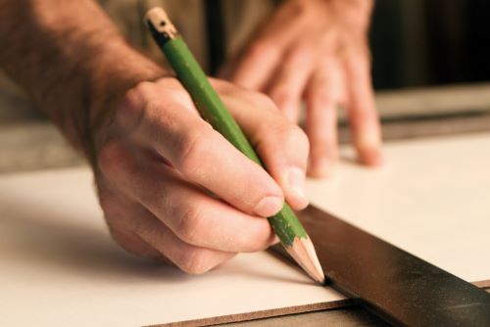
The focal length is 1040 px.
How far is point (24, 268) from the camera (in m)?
0.470
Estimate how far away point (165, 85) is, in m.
0.447
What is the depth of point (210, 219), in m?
0.418
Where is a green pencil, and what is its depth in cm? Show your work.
Location: (229, 131)
Edges: (151, 10), (321, 282)
Size in pixels = √((321 − 151)² + (282 − 10)²) = 321 px
Real size ≈ 13.5 cm
Depth = focal length × real size / size in pixels = 1040 × 13.5 / 321 = 43.7 cm
